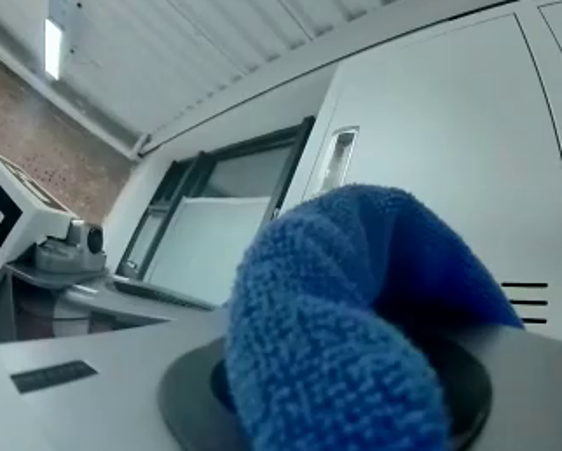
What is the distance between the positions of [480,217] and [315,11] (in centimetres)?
161.5

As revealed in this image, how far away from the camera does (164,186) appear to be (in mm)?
3772

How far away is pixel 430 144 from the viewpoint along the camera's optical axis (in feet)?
0.703

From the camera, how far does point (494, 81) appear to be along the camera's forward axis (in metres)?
0.177

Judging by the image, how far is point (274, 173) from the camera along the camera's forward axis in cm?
214.8

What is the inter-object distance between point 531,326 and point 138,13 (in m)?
2.689

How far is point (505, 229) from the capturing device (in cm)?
14.6

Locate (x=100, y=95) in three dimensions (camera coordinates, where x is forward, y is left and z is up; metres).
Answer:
(3.359, 2.793, 1.743)

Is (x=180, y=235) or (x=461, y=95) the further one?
(x=180, y=235)

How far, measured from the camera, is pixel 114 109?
363.2 cm

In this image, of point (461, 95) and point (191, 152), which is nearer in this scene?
point (461, 95)

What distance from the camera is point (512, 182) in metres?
0.149

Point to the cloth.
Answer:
(332, 392)

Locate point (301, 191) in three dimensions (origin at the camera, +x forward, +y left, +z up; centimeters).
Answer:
(32.0, -2.4, 4.1)

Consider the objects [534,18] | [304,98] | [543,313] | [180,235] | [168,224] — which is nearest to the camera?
[543,313]

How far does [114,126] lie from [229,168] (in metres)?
2.647

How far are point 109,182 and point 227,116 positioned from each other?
3052 millimetres

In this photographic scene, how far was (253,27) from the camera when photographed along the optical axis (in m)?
1.475
